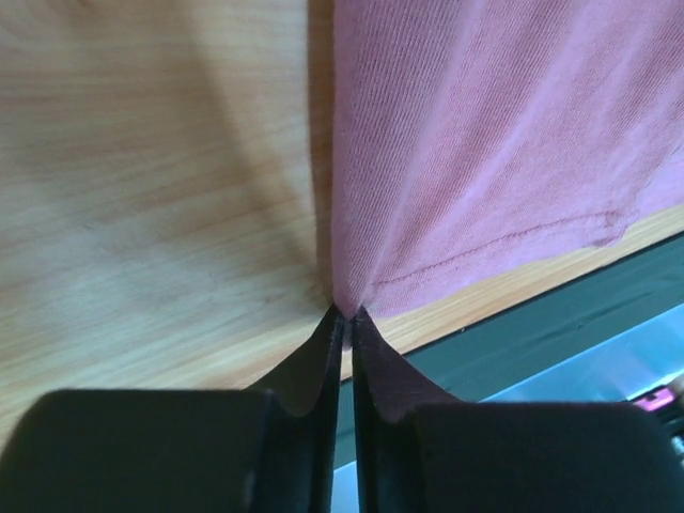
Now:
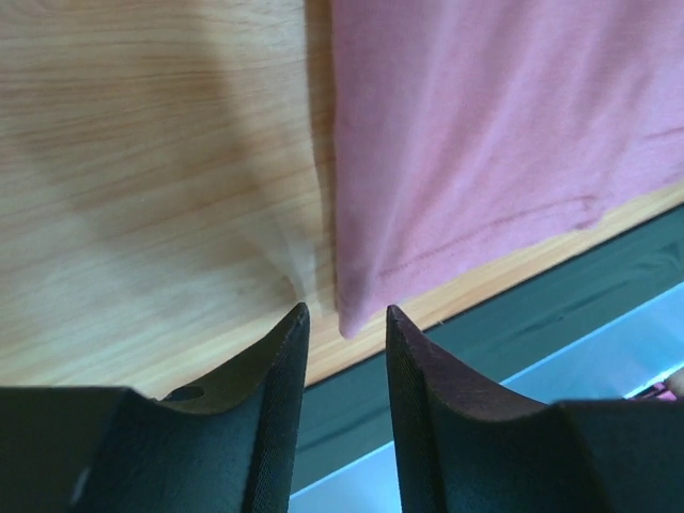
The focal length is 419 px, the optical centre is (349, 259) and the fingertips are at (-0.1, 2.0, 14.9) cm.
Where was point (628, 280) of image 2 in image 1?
[651, 291]
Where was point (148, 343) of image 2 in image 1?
[169, 349]
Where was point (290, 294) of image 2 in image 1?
[318, 302]
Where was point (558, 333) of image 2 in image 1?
[575, 341]
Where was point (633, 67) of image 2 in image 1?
[682, 72]
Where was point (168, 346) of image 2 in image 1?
[190, 351]
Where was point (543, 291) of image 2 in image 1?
[567, 300]
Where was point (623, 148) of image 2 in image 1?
[658, 162]
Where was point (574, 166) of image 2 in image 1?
[601, 179]
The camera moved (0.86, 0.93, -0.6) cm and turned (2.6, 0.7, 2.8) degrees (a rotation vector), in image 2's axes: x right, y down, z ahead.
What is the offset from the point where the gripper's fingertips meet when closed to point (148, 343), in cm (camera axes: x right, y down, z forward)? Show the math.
Match in image 1: (169, 349)
Lens distortion: small
With the camera's turn undone = (169, 349) rotated by (-2.6, -0.7, -2.8) degrees = (166, 379)
Parallax in y = 379 − 343 = 36 px
Pixels from centre = 379 − 259 = 120 px
Depth = (focal length × move down − pixels from centre × move ahead) / parallax = (419 × 0.93 − 120 × (-0.6)) / 36 = (389.67 − (-72)) / 36 = 461.67 / 36 = 12.8 cm
Right of the camera = (x − centre x) × depth / focal length = (148 − 349) × 12.8 / 419 = -6.1 cm
Down from the camera = (y − centre y) × depth / focal length = (343 − 259) × 12.8 / 419 = 2.6 cm
Offset = (right, down, depth) − fingertips = (-6.1, 2.6, 12.8) − (-0.1, 2.0, 14.9) = (-6.0, 0.6, -2.1) cm
Between the fingers? no
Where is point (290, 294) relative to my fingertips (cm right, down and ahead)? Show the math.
Match in image 1: (318, 302)
Lens distortion: small
With the camera's turn undone = (318, 302) rotated by (-2.6, -0.7, -2.8) degrees = (315, 323)
Parallax in y = 323 − 294 = 29 px
Pixels from centre = 323 − 259 = 64 px
Depth = (focal length × move down − pixels from centre × move ahead) / parallax = (419 × 0.93 − 64 × (-0.6)) / 29 = (389.67 − (-38.4)) / 29 = 428.07 / 29 = 14.8 cm
Right of the camera = (x − centre x) × depth / focal length = (290 − 349) × 14.8 / 419 = -2.1 cm
Down from the camera = (y − centre y) × depth / focal length = (294 − 259) × 14.8 / 419 = 1.2 cm
Offset = (right, down, depth) − fingertips = (-2.1, 1.2, 14.8) − (-0.1, 2.0, 14.9) = (-2.0, -0.8, -0.1) cm
Between the fingers? maybe
